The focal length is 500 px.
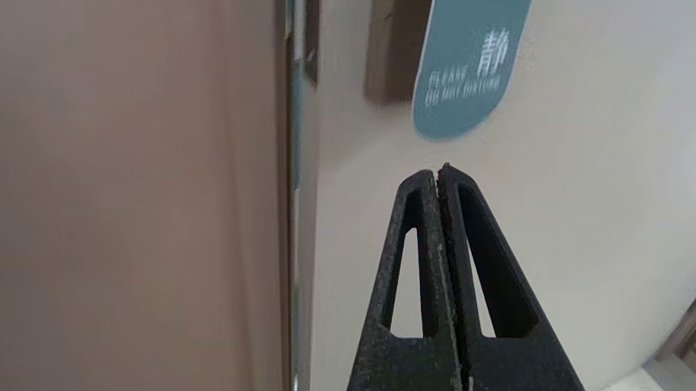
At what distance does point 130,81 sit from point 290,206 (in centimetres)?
16.4

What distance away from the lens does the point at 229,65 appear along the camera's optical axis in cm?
40.1

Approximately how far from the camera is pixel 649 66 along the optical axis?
0.504 meters

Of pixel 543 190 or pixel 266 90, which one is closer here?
pixel 266 90

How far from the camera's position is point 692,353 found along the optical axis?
115.9 centimetres

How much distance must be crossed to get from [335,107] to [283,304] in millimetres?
243

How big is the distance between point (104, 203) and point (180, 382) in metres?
0.252

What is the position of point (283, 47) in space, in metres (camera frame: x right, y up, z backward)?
(-0.048, 0.114, -0.387)

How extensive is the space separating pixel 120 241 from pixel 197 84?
0.158 m

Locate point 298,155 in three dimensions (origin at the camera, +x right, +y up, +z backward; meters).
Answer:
(-0.041, 0.034, -0.427)

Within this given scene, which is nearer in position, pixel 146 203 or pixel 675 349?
pixel 146 203

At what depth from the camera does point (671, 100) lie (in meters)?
0.555

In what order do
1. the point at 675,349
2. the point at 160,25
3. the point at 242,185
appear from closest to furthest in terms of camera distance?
1. the point at 160,25
2. the point at 242,185
3. the point at 675,349

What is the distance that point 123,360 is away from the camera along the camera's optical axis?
0.519 meters

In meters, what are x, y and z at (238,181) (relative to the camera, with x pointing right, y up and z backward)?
(-0.098, 0.012, -0.461)

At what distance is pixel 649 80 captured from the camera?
0.517m

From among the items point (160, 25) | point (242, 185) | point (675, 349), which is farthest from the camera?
point (675, 349)

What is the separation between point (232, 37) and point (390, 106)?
0.133 m

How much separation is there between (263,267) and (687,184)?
62.6cm

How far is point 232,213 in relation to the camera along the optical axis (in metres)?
0.475

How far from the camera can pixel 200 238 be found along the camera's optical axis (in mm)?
477

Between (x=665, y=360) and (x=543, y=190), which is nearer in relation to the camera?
(x=543, y=190)

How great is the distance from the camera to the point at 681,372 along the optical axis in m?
1.167
